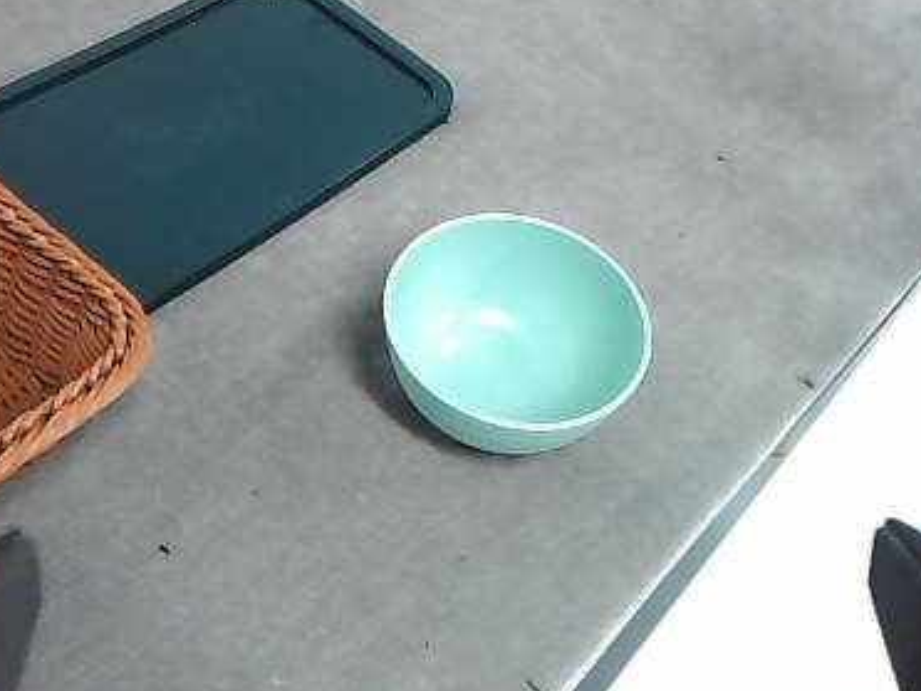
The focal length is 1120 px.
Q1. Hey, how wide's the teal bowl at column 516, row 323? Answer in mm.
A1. 118 mm.

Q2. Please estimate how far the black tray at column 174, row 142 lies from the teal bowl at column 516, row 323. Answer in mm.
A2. 208 mm.

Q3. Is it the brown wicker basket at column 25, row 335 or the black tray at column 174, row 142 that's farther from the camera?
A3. The black tray.

